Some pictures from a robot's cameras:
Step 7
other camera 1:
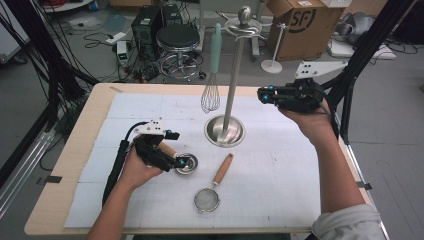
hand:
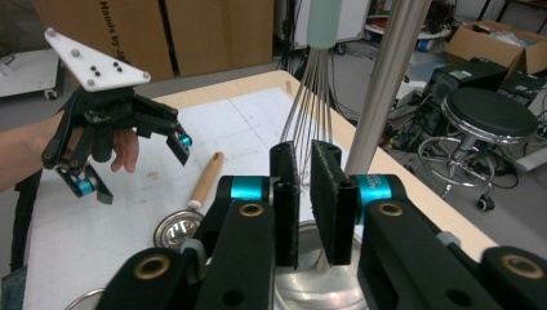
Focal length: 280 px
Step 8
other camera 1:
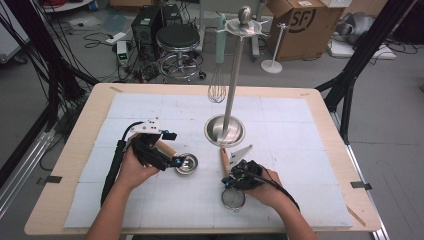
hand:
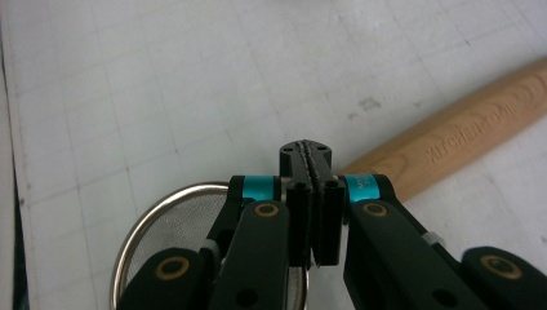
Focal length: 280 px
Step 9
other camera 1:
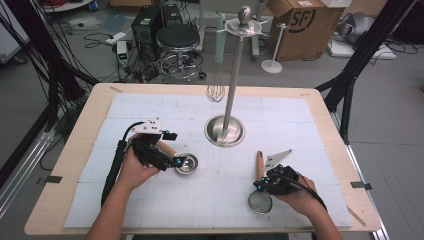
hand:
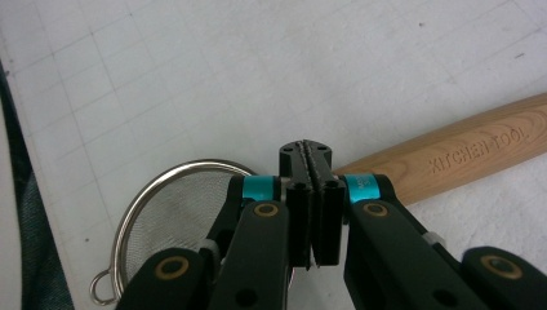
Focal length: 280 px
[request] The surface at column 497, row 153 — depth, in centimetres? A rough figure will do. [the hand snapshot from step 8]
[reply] 11 centimetres
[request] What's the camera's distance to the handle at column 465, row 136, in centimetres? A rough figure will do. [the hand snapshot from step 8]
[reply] 10 centimetres
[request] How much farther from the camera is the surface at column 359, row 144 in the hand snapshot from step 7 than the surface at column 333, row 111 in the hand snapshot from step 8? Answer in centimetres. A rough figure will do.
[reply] 9 centimetres
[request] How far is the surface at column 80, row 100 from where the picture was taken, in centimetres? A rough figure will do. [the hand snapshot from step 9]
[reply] 14 centimetres
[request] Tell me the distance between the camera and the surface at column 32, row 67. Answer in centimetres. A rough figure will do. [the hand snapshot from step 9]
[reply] 15 centimetres
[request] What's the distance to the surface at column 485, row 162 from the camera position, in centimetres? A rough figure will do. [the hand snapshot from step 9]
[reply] 11 centimetres
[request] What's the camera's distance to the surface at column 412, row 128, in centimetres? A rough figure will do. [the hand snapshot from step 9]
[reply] 12 centimetres
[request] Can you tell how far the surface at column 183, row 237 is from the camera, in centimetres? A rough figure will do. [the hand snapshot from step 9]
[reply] 12 centimetres
